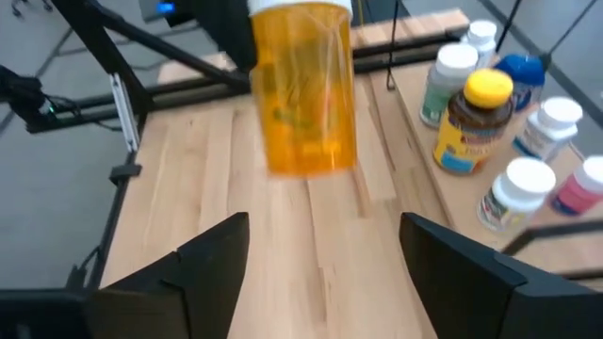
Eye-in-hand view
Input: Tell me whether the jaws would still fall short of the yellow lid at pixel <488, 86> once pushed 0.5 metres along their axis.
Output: No.
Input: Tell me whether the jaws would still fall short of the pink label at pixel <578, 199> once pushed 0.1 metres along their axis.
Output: Yes.
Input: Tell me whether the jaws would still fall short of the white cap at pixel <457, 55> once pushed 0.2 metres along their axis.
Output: Yes.
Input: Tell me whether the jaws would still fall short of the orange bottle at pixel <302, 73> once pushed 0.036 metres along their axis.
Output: No.
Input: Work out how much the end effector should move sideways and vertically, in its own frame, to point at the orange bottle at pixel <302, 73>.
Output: Left by 0.9 centimetres, then up by 5.0 centimetres.
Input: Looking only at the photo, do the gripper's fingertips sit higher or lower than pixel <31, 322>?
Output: Higher.
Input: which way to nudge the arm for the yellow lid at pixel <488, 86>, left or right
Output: Right.
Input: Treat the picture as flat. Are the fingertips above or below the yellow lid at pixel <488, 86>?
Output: Below.
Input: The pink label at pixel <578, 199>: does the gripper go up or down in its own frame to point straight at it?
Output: Down.
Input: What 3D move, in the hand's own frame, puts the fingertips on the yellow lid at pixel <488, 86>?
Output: Right by 20.2 centimetres, then up by 2.6 centimetres, then forward by 25.8 centimetres.
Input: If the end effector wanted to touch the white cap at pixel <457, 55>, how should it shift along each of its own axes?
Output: Right by 20.2 centimetres, then up by 5.9 centimetres, then forward by 34.2 centimetres.
